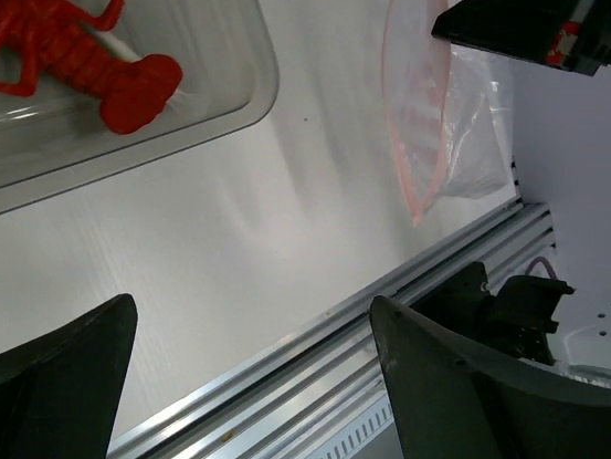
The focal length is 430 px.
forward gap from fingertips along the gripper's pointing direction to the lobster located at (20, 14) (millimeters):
206
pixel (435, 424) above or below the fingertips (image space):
below
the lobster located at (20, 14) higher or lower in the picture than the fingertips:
higher
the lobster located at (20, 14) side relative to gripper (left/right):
left
